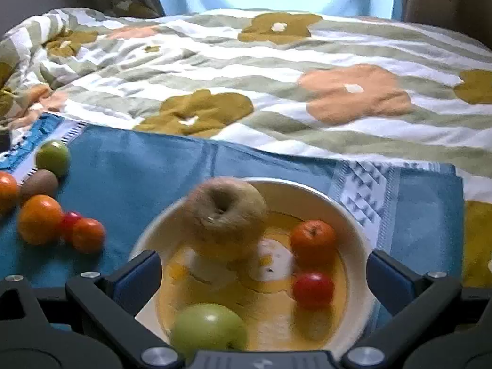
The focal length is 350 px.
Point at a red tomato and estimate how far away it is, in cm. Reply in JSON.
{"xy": [313, 290], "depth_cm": 25.6}
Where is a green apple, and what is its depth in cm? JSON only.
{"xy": [207, 330], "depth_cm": 21.4}
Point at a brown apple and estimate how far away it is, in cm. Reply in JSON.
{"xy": [226, 212], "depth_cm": 27.8}
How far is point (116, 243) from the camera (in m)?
0.342
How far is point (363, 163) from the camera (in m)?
0.385
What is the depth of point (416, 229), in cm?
31.0
